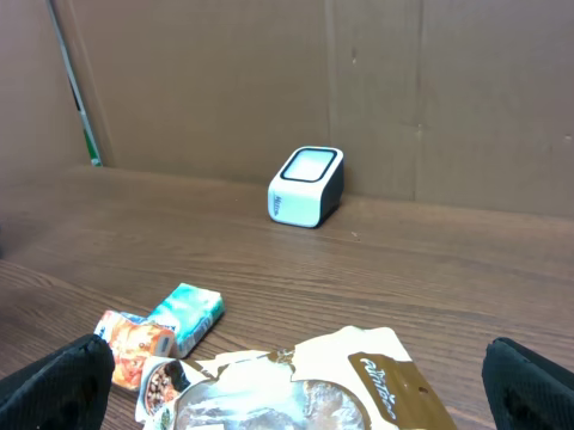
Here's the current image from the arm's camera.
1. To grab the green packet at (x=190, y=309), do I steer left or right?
Left.
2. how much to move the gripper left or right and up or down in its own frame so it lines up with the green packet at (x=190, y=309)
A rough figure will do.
0.11 m left; 0.17 m down.
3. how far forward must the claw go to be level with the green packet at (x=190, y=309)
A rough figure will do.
Around 0.23 m.
